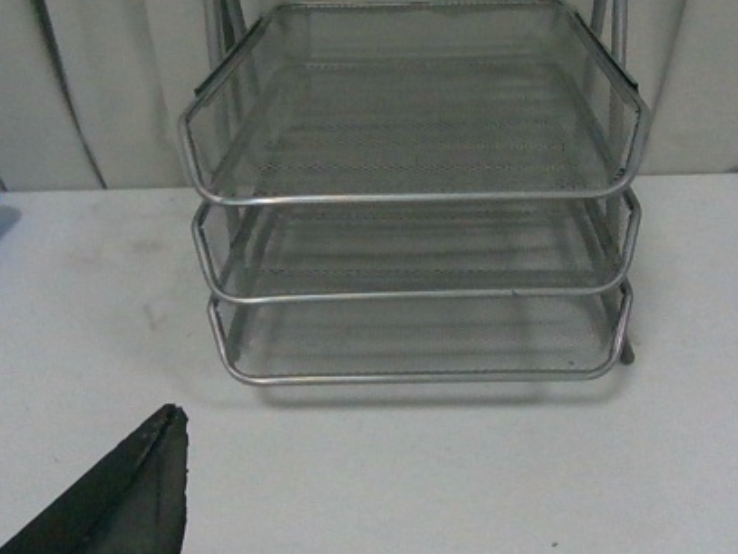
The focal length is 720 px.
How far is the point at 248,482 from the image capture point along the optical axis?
0.43 meters

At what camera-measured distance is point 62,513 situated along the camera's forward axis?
0.08 m

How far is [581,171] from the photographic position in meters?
0.47

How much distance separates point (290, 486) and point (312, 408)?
0.07 metres

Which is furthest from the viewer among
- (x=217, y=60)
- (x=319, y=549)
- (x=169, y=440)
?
(x=217, y=60)

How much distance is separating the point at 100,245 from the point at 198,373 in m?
0.22

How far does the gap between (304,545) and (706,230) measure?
45.6cm

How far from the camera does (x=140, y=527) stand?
0.09 m

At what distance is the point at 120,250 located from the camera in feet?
2.15

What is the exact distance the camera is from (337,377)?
18.50 inches

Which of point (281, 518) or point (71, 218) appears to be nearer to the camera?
point (281, 518)

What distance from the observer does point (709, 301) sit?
0.55 m

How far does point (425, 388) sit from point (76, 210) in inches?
16.79

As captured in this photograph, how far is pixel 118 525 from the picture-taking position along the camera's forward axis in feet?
0.26

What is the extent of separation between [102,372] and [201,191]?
20.1 centimetres

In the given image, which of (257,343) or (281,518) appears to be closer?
(281,518)

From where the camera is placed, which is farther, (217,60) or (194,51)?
(194,51)

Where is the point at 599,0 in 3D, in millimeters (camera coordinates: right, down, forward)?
(191, -228, 578)

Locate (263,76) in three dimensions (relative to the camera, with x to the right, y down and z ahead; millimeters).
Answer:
(-87, -164, 588)

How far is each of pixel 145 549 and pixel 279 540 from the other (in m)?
0.33

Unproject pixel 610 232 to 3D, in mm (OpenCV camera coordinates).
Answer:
(152, -28, 448)

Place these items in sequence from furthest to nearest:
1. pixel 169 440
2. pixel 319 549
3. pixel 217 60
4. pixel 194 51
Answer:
pixel 194 51 > pixel 217 60 > pixel 319 549 > pixel 169 440

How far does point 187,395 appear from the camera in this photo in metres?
0.50
